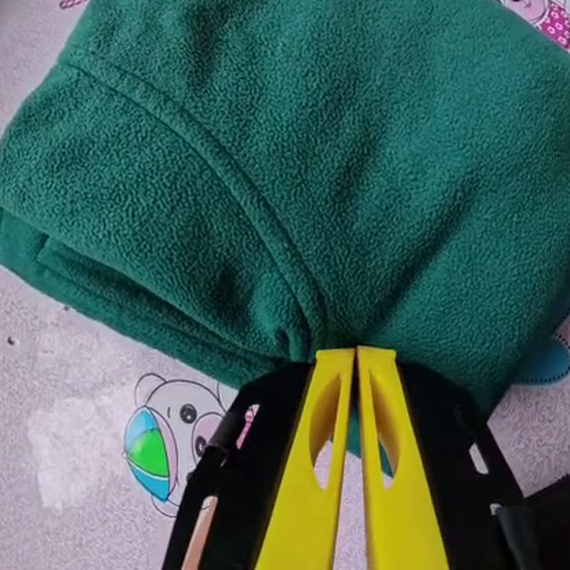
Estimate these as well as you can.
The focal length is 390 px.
The distance between the lens and pixel (91, 540) is 0.292 m.
The distance between the lens and pixel (50, 370) is 0.311 m.
The distance between the lens and pixel (129, 514) is 0.287 m.
The distance between the lens and pixel (193, 398) is 0.284 m.
The distance between the lens and pixel (86, 566) is 0.292 m.
